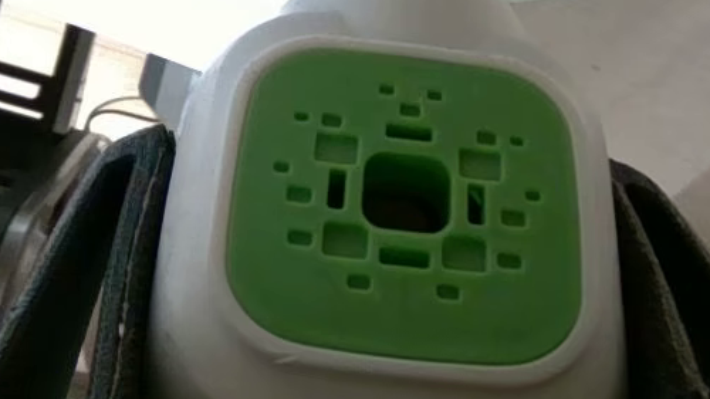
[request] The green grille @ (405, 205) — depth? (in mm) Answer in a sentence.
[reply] Looking through the camera, the green grille @ (405, 205) is about 109 millimeters away.
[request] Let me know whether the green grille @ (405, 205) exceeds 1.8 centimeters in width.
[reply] Yes
